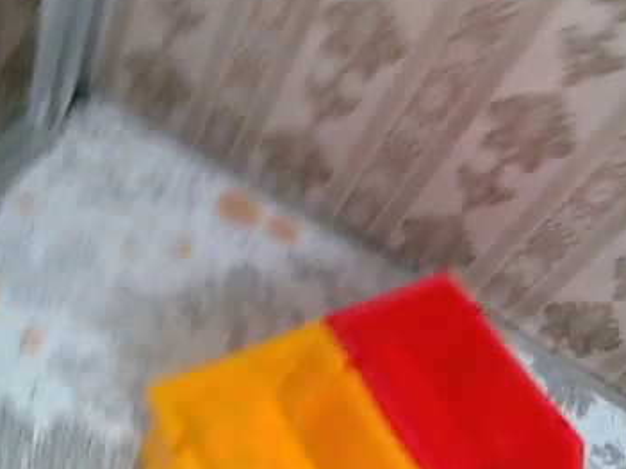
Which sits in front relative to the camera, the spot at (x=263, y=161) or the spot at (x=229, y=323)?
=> spot at (x=229, y=323)
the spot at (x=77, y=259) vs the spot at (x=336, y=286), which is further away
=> spot at (x=336, y=286)
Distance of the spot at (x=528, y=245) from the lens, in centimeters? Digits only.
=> 57.4
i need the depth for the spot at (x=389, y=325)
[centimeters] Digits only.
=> 47.9
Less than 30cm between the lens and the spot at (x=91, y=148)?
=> No
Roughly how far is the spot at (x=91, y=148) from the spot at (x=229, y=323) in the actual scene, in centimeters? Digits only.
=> 18.4
